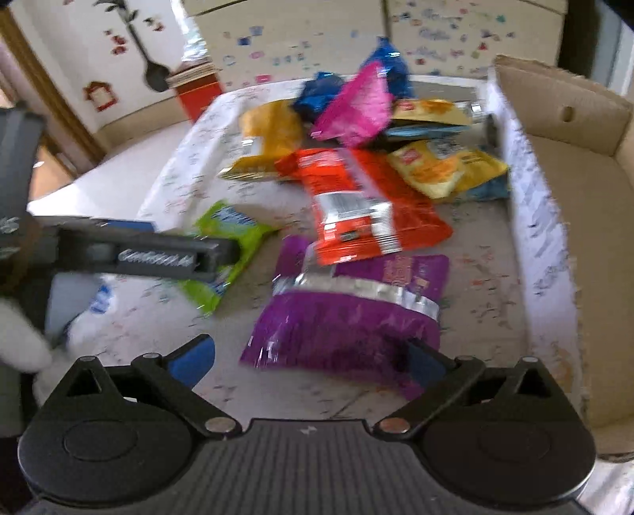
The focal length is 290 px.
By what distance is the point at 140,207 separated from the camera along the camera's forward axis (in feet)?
2.552

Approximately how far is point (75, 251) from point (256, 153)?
157 mm

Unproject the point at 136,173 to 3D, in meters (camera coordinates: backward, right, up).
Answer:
(-0.887, -0.617, 0.349)

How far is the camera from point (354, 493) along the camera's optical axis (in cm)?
3.8

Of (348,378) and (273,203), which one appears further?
(273,203)

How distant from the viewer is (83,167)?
3.421 ft

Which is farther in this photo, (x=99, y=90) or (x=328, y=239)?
(x=99, y=90)

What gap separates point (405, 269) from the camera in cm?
16.0

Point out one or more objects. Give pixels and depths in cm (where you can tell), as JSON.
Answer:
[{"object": "orange-red pack", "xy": [356, 202], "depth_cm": 17.3}, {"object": "open cardboard box", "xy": [566, 131]}, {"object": "green pack", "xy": [249, 242], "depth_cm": 21.3}, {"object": "long yellow pack", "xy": [269, 138], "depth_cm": 22.3}, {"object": "pink pack", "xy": [356, 103], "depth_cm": 17.7}, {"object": "purple pack", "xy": [349, 312], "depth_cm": 15.0}]

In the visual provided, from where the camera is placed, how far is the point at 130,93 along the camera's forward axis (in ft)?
2.829

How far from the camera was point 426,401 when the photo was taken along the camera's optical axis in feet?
0.210

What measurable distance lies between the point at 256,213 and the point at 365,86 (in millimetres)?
135

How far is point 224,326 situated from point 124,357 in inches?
4.05

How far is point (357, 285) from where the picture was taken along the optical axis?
156 millimetres

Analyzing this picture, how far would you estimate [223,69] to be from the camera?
0.367 meters

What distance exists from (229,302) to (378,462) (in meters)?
0.176

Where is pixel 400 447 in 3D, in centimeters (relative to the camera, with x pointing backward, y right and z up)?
(-4.9, 1.8, -3.5)

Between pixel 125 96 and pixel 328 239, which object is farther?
pixel 125 96
